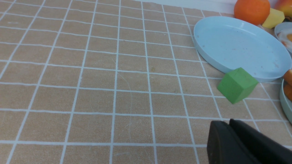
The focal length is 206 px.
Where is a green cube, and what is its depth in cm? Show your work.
Pixel: (237, 85)
Edges: (226, 98), (247, 72)
Size in pixels = √((247 − 226)² + (98 − 72)²) = 33 px
True size ≈ 4.8 cm
Depth = focal length × true size ÷ size in pixels = 206 × 4.8 ÷ 33 = 30.0 cm
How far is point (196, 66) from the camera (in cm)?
34.4
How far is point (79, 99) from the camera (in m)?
0.257
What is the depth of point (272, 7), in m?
0.539
